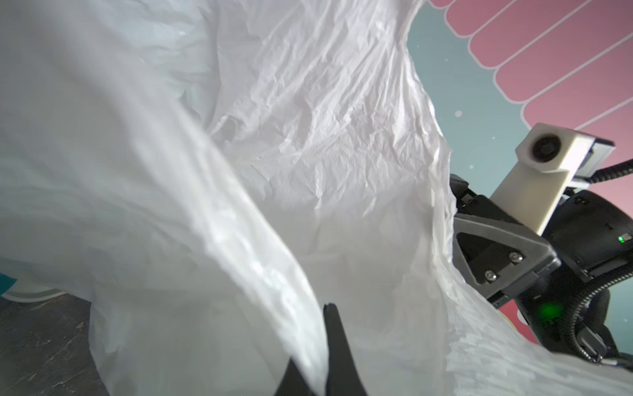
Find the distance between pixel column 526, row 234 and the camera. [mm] 150
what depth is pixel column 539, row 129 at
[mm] 180
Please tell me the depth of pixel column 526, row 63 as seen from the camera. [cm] 53
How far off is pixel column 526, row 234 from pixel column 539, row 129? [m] 0.09
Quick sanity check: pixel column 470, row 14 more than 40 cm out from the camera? Yep
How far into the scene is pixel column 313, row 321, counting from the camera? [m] 0.08
